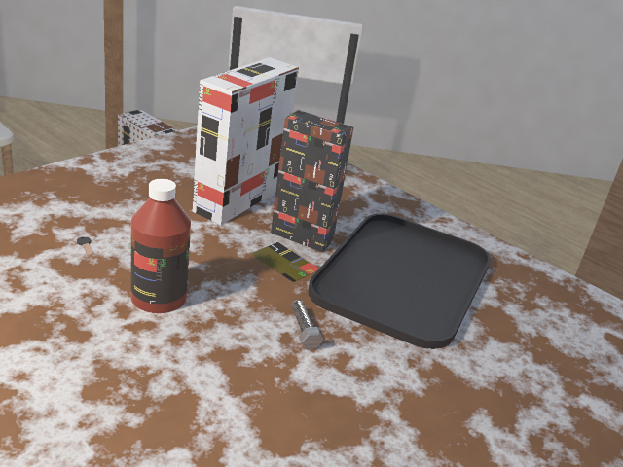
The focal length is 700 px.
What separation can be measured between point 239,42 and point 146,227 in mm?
1614

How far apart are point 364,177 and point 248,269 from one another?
1.247ft

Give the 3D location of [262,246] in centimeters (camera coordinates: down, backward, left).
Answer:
(1.9, -102.0, 7.2)

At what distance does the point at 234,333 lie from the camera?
0.85m

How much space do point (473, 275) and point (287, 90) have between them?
39.4 centimetres

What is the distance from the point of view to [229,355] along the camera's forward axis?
0.81m

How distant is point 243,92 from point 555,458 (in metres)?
0.60

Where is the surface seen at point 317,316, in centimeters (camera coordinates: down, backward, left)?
(10.7, -89.7, -0.8)

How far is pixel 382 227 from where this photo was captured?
1.11 m

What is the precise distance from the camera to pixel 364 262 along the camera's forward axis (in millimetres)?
1017

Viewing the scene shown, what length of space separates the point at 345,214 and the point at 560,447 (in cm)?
50.6

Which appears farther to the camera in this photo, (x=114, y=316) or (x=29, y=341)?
(x=114, y=316)

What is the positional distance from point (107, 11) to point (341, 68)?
89.0 centimetres

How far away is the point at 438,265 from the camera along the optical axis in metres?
1.04

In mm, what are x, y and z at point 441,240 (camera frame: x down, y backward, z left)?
(11, -1100, -204)

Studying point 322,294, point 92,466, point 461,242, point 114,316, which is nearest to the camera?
point 92,466

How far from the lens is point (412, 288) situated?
0.98 meters

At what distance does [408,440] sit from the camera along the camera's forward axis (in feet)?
2.42

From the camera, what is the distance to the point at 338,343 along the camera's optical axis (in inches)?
33.74

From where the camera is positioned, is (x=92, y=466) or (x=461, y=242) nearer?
(x=92, y=466)

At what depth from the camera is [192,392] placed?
0.75 meters

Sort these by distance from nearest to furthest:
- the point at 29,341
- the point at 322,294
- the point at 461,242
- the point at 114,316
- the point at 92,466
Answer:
the point at 92,466
the point at 29,341
the point at 114,316
the point at 322,294
the point at 461,242

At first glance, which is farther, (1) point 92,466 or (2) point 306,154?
(2) point 306,154
